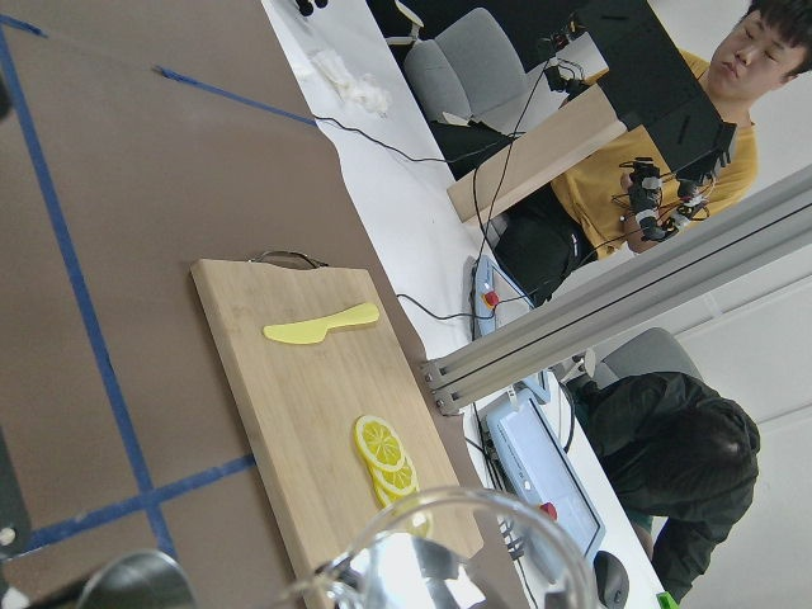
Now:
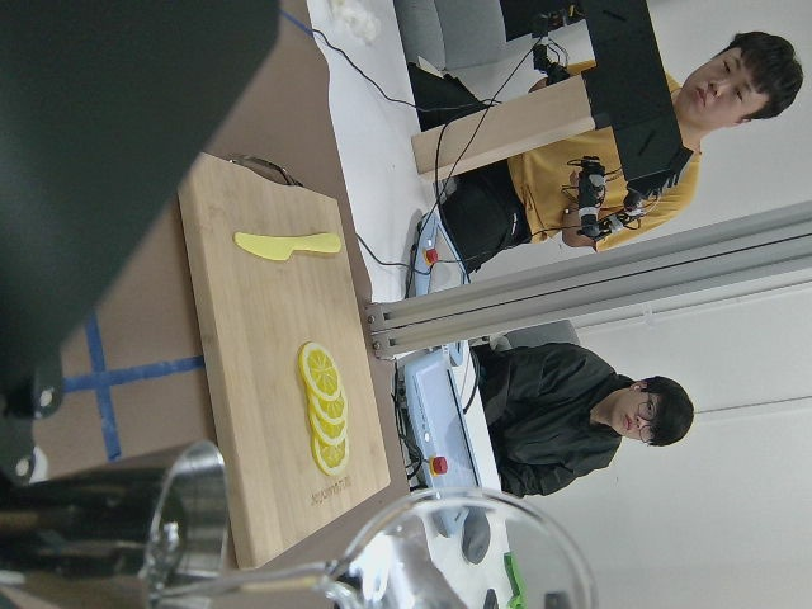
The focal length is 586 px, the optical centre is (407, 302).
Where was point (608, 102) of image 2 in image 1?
[631, 101]
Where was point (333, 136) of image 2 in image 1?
[354, 210]
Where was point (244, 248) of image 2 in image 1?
[275, 339]
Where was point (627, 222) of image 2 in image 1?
[691, 214]
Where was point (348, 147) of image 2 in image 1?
[382, 216]
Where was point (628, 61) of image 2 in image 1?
[641, 56]
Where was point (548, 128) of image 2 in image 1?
[578, 144]
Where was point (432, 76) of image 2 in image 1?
[455, 127]
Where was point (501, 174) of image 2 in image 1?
[549, 200]
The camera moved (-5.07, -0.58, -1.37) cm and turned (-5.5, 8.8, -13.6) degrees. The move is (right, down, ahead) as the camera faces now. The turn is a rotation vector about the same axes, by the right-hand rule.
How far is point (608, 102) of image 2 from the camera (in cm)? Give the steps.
Match in image 1: (631, 101)
Lens distortion: small
Corrected for the turn = (631, 101) rotated by (5.5, -8.8, 13.6) degrees = (585, 96)
Disparity in x = 585 − 608 = -23 px
Pixels from centre = 585 − 407 = 178 px
Depth = (focal length × move right − pixels from centre × move ahead) ÷ disparity = (586 × (-5.07) − 178 × (-1.37)) ÷ (-23) = (-2971.02 − (-243.86)) ÷ (-23) = -2727.16 ÷ (-23) = 118.6 cm
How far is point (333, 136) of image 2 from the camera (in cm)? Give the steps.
Match in image 1: (354, 210)
Lens distortion: small
Corrected for the turn = (354, 210) rotated by (5.5, -8.8, 13.6) degrees = (291, 127)
Disparity in x = 291 − 333 = -42 px
Pixels from centre = 291 − 407 = -116 px
Depth = (focal length × move right − pixels from centre × move ahead) ÷ disparity = (586 × (-5.07) − (-116) × (-1.37)) ÷ (-42) = (-2971.02 − 158.92) ÷ (-42) = -3129.94 ÷ (-42) = 74.5 cm
